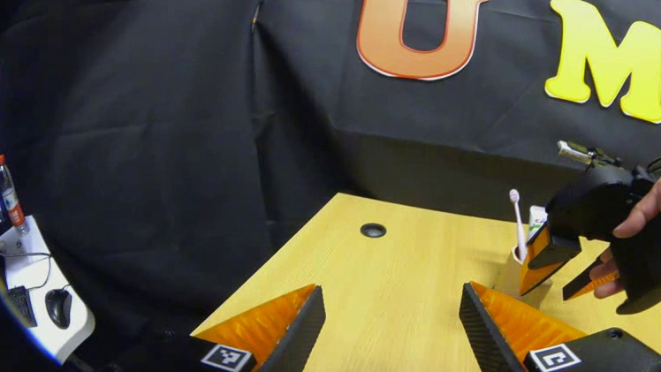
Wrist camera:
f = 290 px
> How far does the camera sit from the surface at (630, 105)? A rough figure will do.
Roughly 14 in.
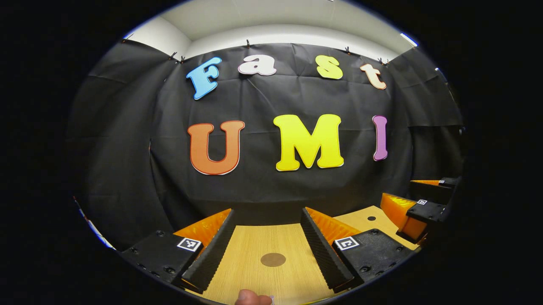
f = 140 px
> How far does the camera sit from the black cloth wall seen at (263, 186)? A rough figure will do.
Roughly 27 in.
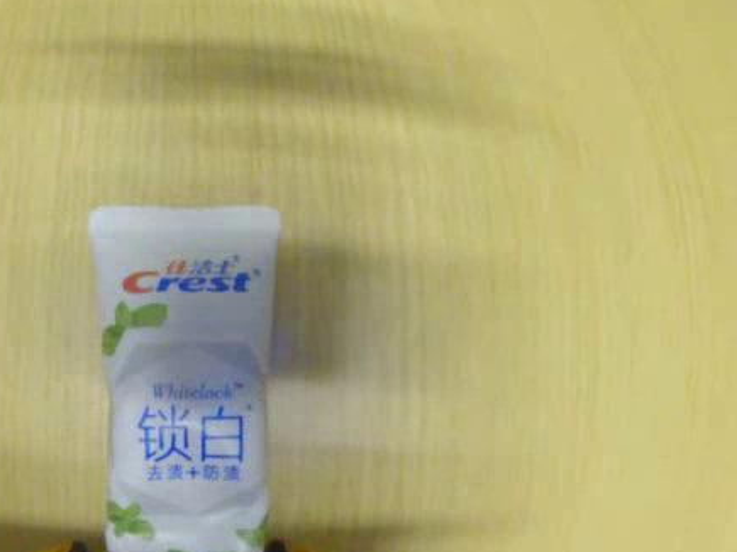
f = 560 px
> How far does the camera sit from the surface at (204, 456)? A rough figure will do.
Roughly 4 in.
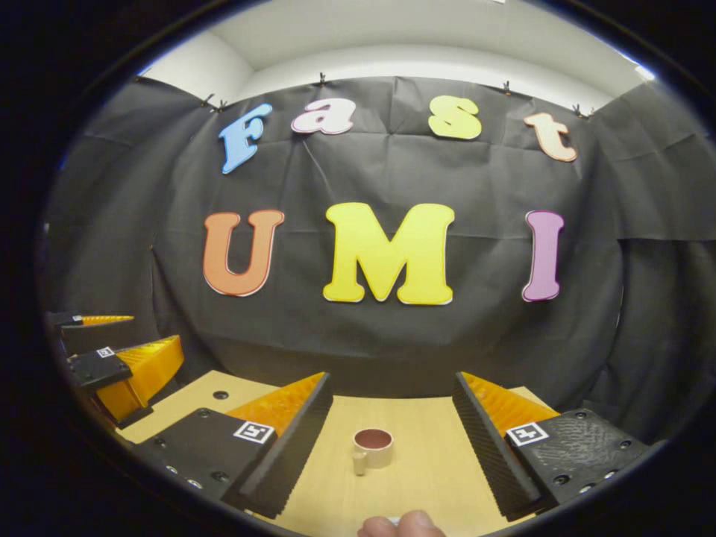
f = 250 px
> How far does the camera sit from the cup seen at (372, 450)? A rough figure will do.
Roughly 12 in.
